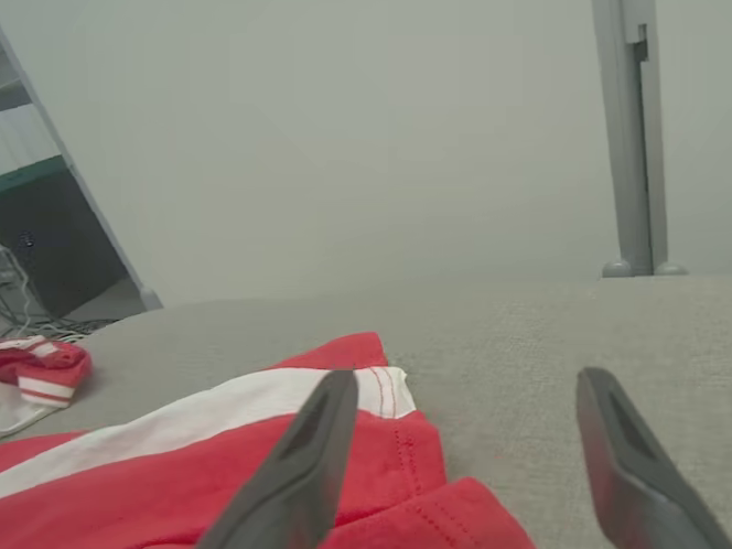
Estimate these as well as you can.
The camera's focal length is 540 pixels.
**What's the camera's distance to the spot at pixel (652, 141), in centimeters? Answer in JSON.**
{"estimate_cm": 57.2}

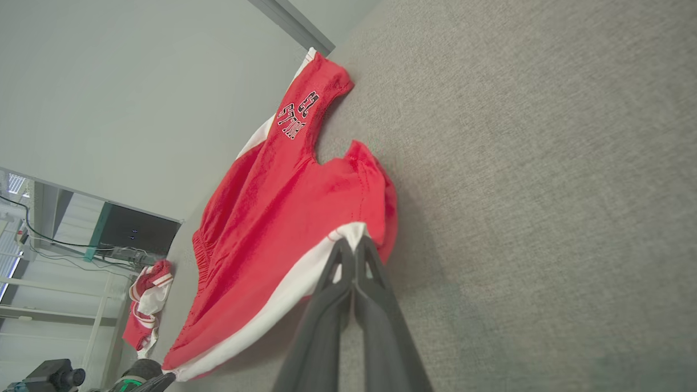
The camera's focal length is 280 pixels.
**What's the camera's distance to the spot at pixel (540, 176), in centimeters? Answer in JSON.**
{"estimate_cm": 14.0}

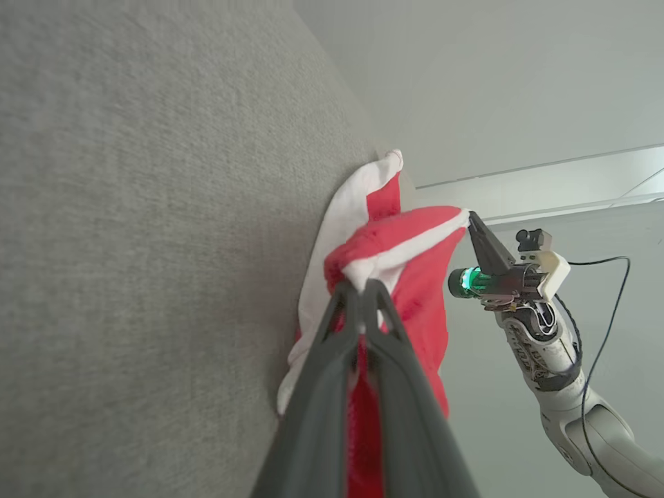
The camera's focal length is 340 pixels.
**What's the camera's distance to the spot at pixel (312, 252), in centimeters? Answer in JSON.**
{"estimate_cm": 21.8}

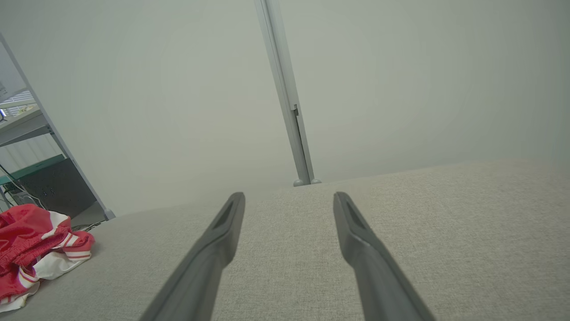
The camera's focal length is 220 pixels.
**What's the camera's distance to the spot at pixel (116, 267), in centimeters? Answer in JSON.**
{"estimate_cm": 34.9}

